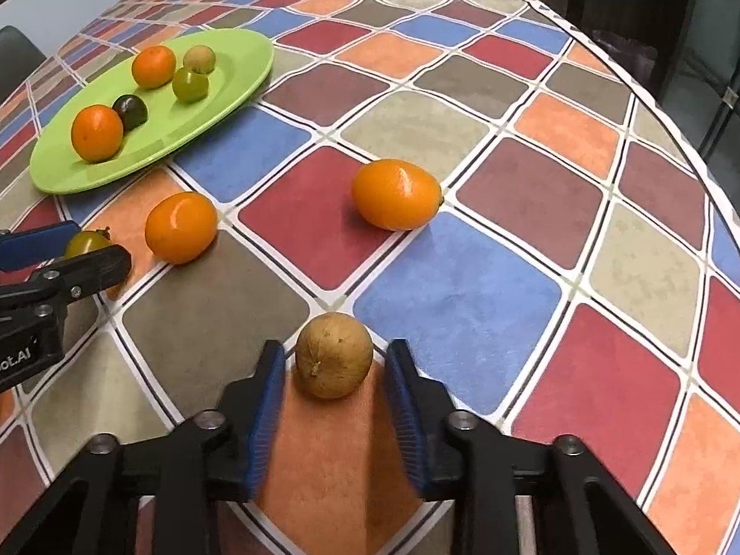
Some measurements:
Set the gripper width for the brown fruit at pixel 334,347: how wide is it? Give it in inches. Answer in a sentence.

The span of the brown fruit at pixel 334,347 from edge to edge is 1.0 inches.

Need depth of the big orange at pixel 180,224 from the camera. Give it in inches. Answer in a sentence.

The distance from the camera to the big orange at pixel 180,224 is 5.8 inches.

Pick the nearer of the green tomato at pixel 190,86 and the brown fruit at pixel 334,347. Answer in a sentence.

Measured from the camera, the closer of the green tomato at pixel 190,86 and the brown fruit at pixel 334,347 is the brown fruit.

